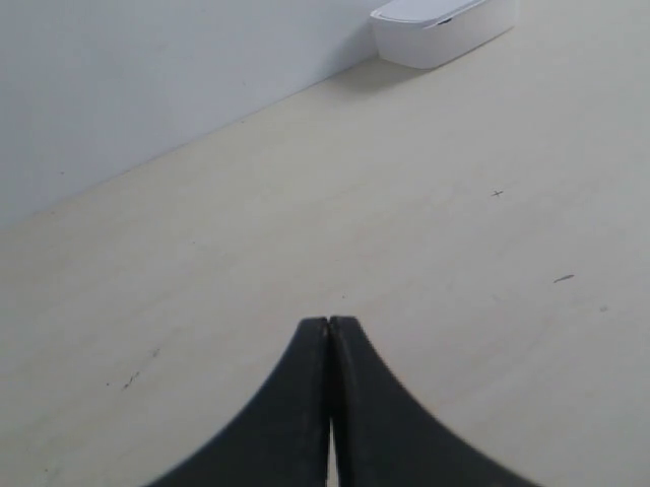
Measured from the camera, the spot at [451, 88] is 0.59 m away.
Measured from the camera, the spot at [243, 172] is 0.57 m away.
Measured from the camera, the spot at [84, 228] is 0.56 m away.
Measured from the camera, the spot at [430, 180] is 0.46 m away.
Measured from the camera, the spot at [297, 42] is 0.68 m away.
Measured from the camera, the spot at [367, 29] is 0.72 m away.
